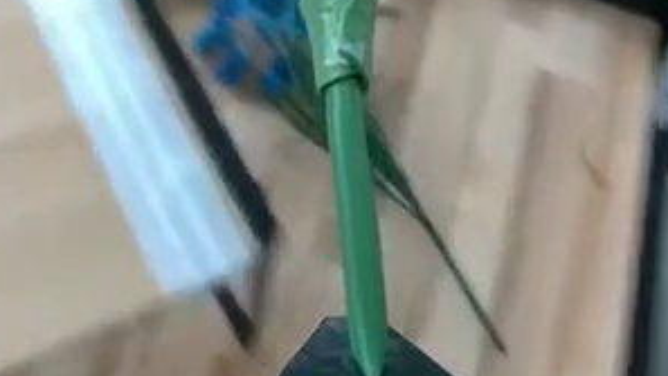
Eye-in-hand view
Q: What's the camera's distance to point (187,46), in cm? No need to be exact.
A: Depth: 55cm.
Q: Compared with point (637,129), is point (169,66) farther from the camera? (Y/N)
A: N.
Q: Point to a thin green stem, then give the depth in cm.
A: (360,329), 9cm
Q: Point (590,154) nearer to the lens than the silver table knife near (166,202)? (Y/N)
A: I don't see the silver table knife anywhere in the frame.
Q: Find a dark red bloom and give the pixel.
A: I can't spot any dark red bloom.
